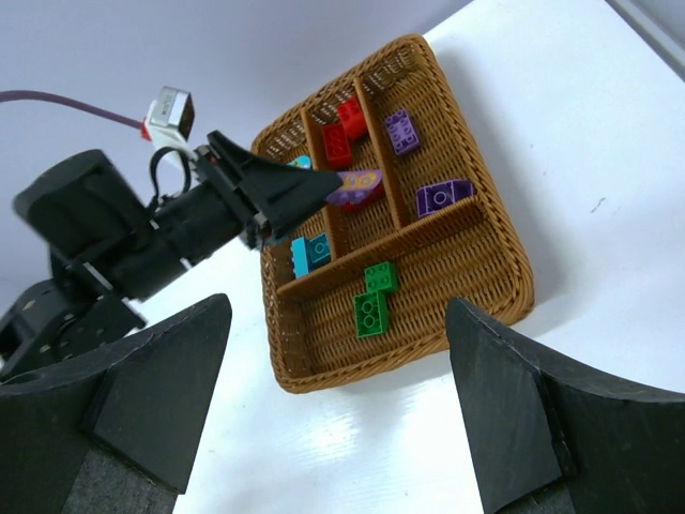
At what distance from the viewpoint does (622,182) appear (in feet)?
1.323

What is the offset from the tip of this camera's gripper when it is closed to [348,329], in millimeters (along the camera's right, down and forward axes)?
(2, 70, 352)

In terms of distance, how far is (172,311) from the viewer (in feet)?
2.301

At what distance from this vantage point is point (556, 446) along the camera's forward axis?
0.068 m

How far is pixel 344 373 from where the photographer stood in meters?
0.426

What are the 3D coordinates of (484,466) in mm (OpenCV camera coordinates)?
(34, 53, 105)

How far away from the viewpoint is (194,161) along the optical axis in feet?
1.174

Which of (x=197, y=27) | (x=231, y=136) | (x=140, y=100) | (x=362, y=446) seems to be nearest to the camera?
(x=362, y=446)

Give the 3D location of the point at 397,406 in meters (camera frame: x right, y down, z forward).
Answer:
(0.050, 0.162, 0.448)

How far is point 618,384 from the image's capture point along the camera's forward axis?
2.95 inches

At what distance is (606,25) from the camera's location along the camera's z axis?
0.465m

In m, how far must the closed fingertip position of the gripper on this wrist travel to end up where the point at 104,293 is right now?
0.243

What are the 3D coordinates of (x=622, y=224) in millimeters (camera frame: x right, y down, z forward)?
(255, -29, 391)

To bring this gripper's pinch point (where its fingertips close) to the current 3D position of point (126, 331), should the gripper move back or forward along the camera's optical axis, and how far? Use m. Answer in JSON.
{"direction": "forward", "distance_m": 0.172}

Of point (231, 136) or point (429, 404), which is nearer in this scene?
point (429, 404)

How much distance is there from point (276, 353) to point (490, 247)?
0.263 m

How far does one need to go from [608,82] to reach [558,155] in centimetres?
9.4

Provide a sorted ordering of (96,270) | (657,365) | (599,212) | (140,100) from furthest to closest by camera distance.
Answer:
(140,100)
(599,212)
(657,365)
(96,270)

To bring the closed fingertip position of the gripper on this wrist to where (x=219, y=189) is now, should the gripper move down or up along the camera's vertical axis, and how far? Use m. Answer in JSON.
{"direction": "up", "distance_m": 0.073}

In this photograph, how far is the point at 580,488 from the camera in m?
0.065

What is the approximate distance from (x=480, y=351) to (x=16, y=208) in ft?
1.060

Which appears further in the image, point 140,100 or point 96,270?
point 140,100

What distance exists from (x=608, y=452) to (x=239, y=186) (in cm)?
33.3

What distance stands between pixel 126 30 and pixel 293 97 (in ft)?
0.777

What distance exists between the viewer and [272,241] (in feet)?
1.247

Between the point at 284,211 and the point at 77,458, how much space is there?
0.298 metres

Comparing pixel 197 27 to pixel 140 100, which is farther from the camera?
pixel 140 100
